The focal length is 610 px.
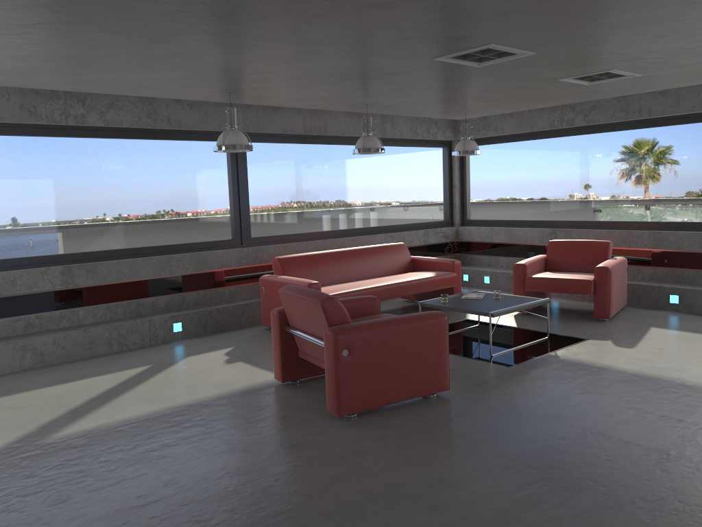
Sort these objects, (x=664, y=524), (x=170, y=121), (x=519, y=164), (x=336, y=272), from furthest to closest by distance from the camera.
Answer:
(x=519, y=164), (x=336, y=272), (x=170, y=121), (x=664, y=524)

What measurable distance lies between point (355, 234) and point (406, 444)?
5.60m

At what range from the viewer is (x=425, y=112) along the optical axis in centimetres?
799

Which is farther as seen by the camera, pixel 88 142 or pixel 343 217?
pixel 343 217

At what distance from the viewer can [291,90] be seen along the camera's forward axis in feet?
19.6

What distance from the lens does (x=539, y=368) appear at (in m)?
5.46

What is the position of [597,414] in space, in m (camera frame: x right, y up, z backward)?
(1.75, -1.07, -4.31)

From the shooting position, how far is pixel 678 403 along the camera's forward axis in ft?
14.6

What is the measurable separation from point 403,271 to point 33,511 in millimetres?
6011

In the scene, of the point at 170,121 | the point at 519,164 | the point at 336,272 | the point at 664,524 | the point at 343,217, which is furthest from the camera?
the point at 519,164

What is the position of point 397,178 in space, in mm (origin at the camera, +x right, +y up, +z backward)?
(763, 1375, -9876)

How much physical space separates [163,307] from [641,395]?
5208mm

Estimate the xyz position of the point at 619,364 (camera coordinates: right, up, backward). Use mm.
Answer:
(2416, -910, -5473)

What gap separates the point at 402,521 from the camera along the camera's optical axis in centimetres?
301

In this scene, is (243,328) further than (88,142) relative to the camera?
Yes

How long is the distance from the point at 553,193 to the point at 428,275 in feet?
9.40

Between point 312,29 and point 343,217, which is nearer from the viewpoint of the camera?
point 312,29

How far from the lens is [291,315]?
5.03m

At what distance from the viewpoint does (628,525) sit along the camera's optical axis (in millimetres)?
2903

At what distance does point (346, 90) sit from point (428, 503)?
4.16 m

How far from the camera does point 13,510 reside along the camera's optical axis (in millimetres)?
3272

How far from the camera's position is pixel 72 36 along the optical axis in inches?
146

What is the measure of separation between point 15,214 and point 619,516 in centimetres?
612
